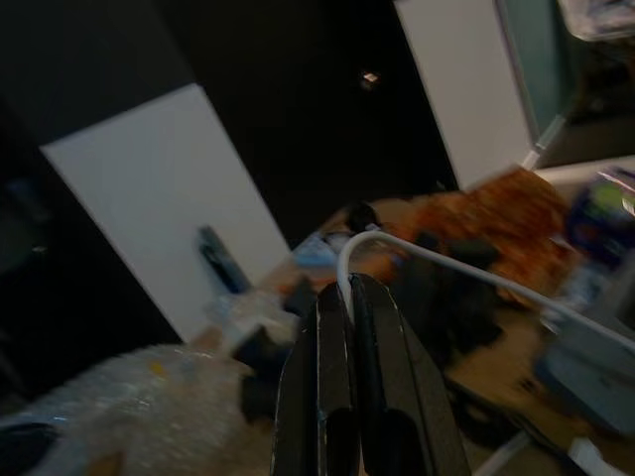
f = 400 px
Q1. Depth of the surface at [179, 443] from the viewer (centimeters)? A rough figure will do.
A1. 30 cm.

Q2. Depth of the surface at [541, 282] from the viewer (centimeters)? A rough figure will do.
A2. 29 cm.

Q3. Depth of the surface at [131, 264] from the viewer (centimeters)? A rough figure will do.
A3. 80 cm.

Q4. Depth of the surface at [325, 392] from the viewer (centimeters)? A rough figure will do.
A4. 7 cm.

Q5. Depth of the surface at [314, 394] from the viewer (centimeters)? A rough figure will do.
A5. 7 cm.

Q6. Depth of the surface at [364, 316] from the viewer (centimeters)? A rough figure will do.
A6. 8 cm.

